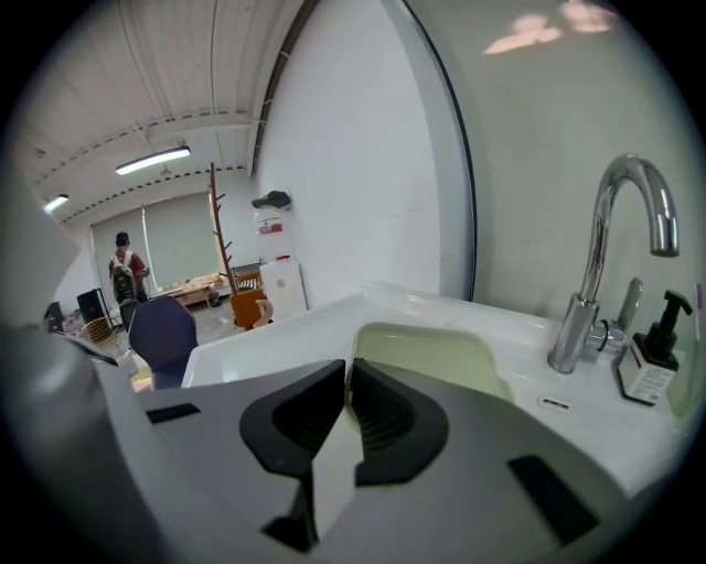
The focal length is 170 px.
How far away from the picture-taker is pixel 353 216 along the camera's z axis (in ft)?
1.847

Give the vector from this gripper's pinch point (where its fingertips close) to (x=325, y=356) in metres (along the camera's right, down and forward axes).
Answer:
(-0.044, 0.088, 0.180)

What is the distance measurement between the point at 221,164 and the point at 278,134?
282.4 centimetres

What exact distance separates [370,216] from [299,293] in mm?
949

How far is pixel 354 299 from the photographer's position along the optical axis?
502 millimetres

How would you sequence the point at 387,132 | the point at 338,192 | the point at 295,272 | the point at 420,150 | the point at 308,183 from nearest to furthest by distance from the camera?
the point at 420,150 < the point at 387,132 < the point at 338,192 < the point at 308,183 < the point at 295,272

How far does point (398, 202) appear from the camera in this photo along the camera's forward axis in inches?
15.40

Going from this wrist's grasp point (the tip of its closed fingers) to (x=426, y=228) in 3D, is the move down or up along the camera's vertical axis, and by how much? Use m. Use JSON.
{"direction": "up", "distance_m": 0.168}

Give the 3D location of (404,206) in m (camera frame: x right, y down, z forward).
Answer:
(0.124, -0.180, 0.382)

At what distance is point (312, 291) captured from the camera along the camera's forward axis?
44.45 inches

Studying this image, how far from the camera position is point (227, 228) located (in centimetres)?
313.1

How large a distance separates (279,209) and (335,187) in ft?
2.290

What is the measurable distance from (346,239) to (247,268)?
141.63 inches

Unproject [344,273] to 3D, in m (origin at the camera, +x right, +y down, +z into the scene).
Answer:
(-0.039, -0.024, 0.705)

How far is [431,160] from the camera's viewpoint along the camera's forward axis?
287 millimetres

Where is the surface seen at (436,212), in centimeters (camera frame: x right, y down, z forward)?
(17.4, -14.3, 31.7)

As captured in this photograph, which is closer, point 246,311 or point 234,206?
point 246,311

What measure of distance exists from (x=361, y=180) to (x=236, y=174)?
4219 mm

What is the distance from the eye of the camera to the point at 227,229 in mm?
3134

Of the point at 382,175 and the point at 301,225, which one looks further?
the point at 301,225

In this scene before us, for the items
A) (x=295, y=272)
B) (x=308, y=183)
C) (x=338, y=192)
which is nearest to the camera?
(x=338, y=192)

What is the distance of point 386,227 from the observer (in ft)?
1.476

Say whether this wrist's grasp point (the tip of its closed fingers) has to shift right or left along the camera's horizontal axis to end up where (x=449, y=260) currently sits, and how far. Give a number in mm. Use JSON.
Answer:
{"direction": "right", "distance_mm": 230}

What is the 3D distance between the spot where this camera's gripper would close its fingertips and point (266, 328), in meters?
0.343

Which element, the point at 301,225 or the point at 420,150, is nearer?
the point at 420,150

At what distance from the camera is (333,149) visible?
559 millimetres

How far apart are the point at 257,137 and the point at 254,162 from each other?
0.872 m
